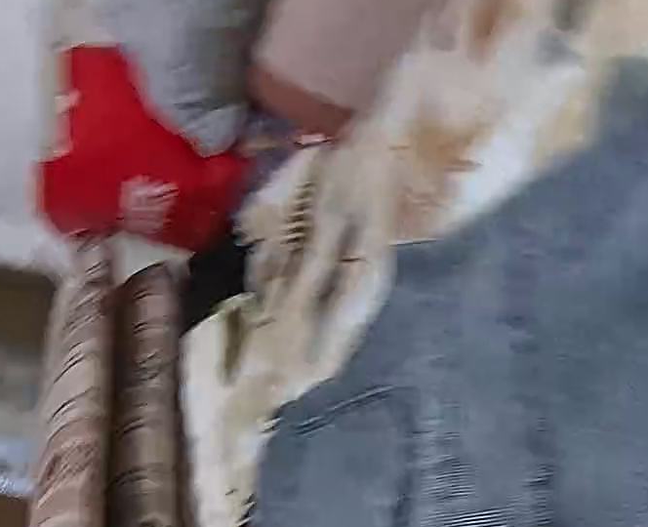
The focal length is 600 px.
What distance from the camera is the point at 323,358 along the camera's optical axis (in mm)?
508

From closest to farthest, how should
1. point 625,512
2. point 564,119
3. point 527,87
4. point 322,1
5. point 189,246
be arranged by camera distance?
point 625,512 → point 564,119 → point 527,87 → point 322,1 → point 189,246

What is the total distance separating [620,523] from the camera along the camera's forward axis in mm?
135

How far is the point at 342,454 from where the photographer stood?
1.093 ft

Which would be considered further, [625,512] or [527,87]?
[527,87]

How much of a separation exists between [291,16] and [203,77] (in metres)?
0.156

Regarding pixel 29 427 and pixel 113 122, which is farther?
pixel 29 427

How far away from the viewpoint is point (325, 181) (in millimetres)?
760

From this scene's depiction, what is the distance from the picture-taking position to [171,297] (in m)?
0.985

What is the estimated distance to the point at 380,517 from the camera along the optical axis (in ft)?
0.905

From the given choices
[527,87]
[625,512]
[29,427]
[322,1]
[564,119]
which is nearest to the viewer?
[625,512]

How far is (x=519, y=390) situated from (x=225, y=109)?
74.2 centimetres

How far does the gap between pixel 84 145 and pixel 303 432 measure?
0.661 meters

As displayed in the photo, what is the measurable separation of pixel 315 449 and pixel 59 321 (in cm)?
71.5

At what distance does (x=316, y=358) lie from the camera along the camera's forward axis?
52.4cm

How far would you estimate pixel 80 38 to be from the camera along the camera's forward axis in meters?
0.992

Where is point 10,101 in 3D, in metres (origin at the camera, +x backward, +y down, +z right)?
(-1.188, -0.390, -0.705)

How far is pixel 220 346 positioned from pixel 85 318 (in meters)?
0.232

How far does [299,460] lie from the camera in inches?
14.81

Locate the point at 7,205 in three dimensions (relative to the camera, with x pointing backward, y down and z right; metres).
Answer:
(-1.457, -0.195, -0.849)

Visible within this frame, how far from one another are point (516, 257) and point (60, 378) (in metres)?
0.758

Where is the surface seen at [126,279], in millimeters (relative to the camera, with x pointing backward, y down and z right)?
(-1047, 16, -355)

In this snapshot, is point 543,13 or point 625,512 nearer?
point 625,512
